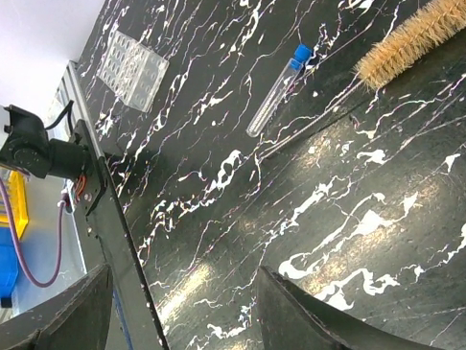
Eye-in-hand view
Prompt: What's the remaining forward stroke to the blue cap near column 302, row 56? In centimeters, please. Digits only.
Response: 23.4

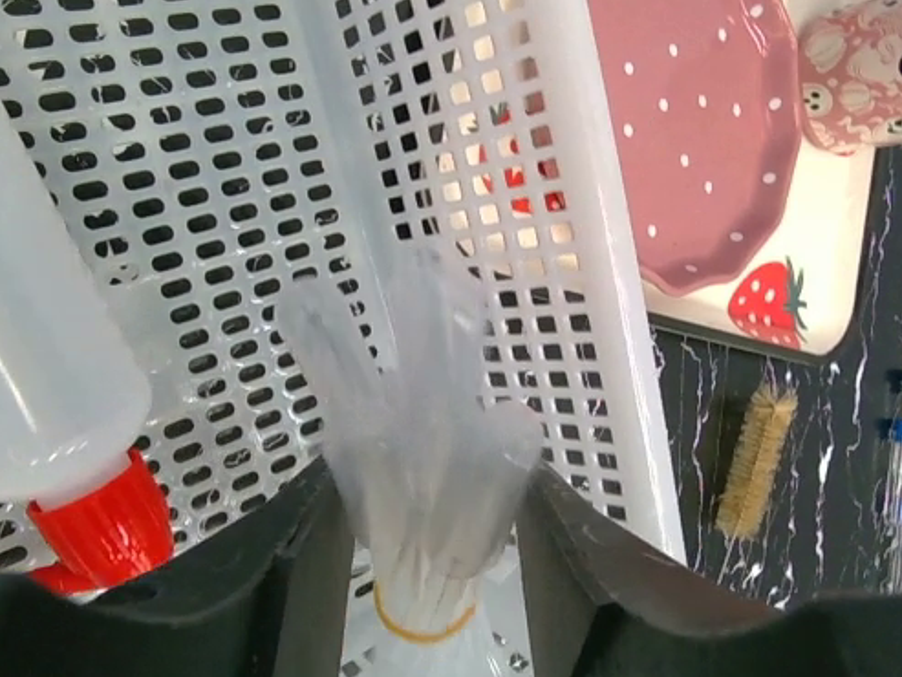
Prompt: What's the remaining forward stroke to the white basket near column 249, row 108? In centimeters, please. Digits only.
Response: 15.7

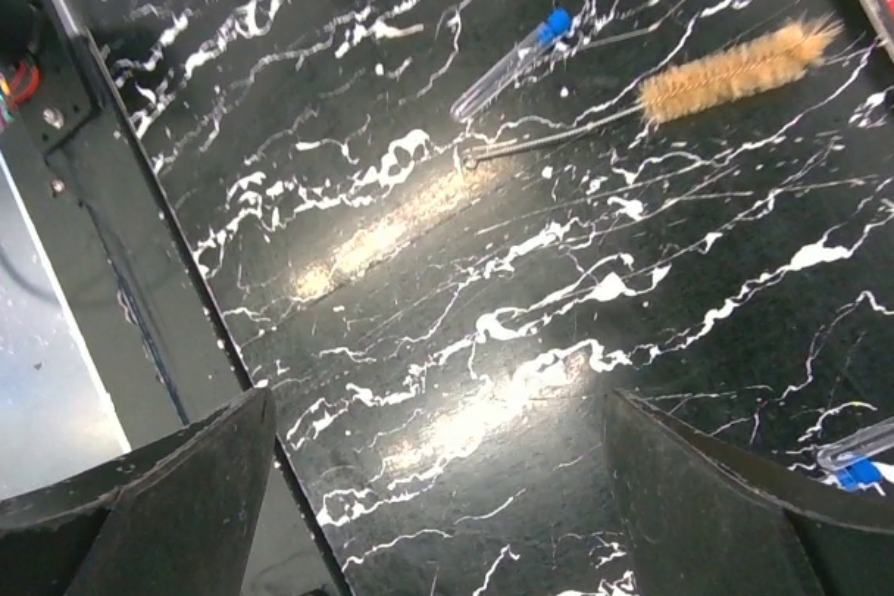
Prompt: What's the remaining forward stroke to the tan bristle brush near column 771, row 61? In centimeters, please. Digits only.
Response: 21.0

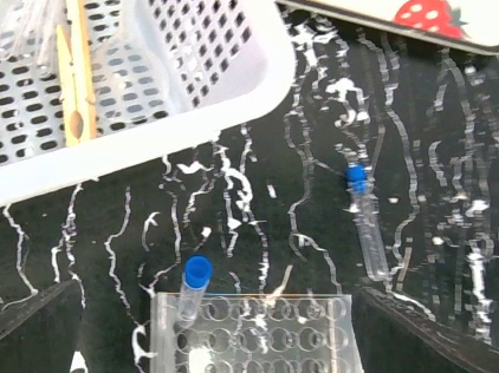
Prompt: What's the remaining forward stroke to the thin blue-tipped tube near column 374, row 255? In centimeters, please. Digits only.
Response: 13.3

